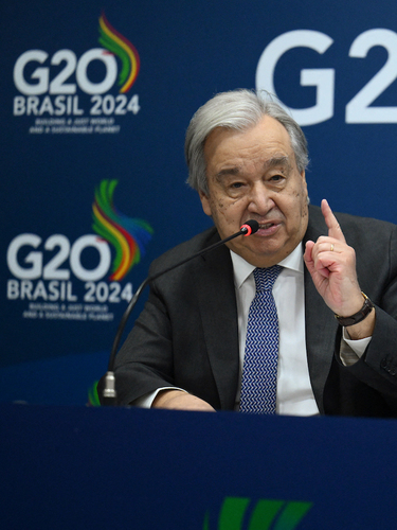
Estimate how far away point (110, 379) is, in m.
4.504
